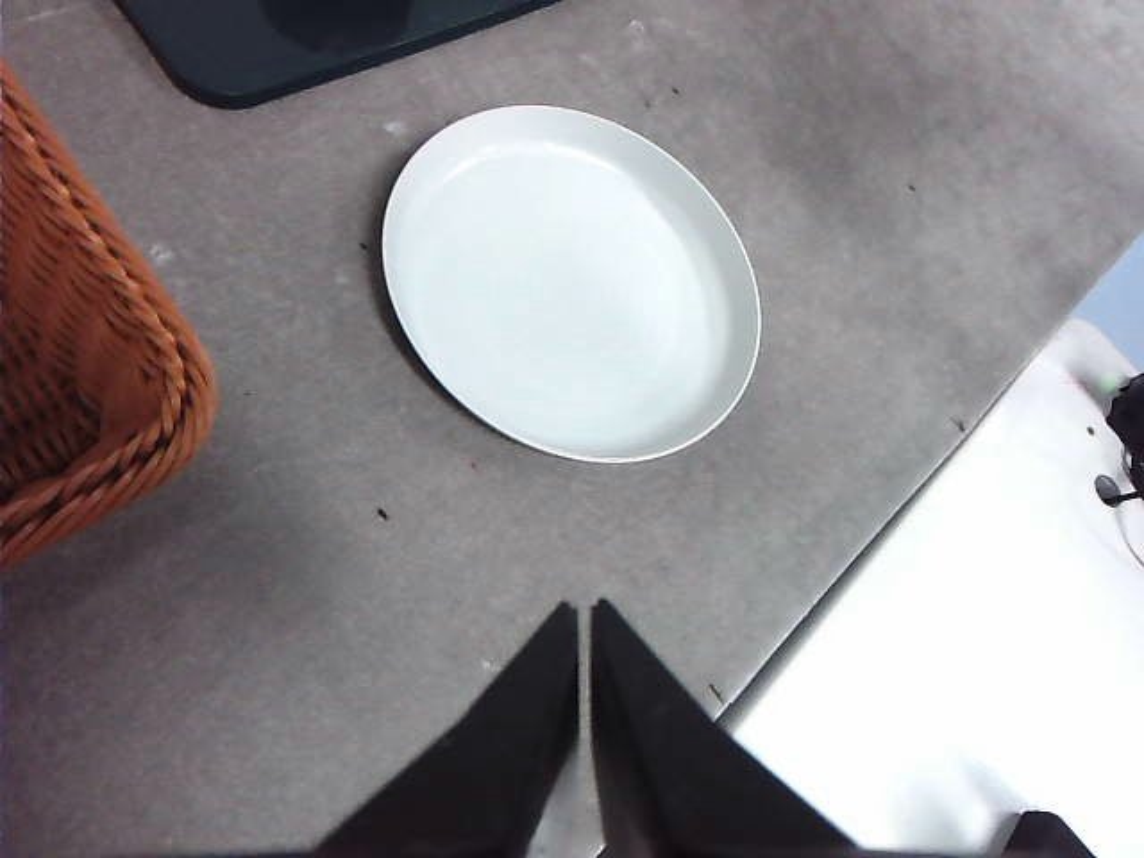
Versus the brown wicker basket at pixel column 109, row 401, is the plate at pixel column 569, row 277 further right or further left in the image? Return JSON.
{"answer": "right"}
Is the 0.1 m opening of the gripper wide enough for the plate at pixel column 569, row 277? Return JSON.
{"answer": false}
